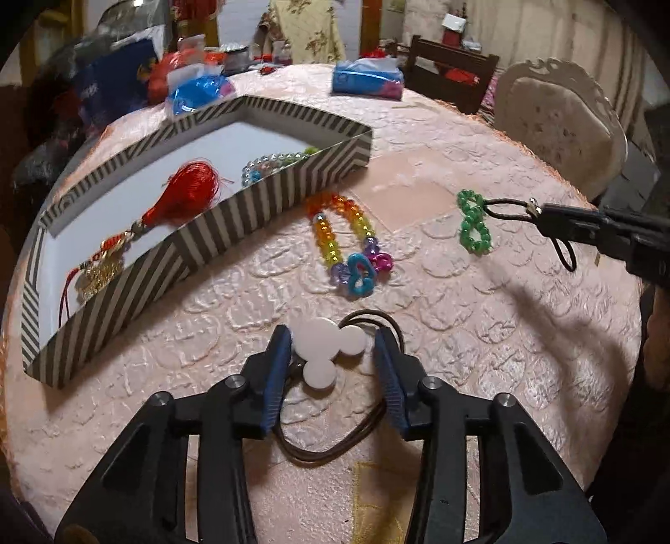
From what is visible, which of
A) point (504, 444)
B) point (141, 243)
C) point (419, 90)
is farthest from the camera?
point (419, 90)

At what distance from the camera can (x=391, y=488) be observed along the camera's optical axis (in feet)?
0.269

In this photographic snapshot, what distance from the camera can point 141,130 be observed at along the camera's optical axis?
35.2 cm

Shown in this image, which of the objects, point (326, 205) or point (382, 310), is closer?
point (382, 310)

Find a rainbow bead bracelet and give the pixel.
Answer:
(335, 234)

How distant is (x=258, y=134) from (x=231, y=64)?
0.609m

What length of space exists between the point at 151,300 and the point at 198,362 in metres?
0.054

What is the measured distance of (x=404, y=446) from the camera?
9.4cm

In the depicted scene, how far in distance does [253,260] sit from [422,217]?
4.94 inches

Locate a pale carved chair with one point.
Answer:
(557,121)

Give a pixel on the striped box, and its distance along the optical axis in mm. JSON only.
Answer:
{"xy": [268, 197], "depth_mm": 160}

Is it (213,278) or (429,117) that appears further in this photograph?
(429,117)

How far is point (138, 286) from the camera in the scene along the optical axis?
0.118 m

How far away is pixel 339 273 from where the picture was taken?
0.479 feet

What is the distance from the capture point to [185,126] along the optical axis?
254 mm

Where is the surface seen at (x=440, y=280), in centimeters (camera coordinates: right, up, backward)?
(6.7, -0.4, -14.9)

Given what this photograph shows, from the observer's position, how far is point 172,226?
0.573ft

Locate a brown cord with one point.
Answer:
(335,452)

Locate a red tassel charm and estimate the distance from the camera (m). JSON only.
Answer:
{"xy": [184, 197], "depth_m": 0.168}

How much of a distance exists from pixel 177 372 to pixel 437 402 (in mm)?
122

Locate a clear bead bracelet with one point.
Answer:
(268, 165)

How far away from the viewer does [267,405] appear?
7.2 cm

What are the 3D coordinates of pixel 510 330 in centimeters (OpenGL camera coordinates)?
(10.9, -3.4, -12.8)
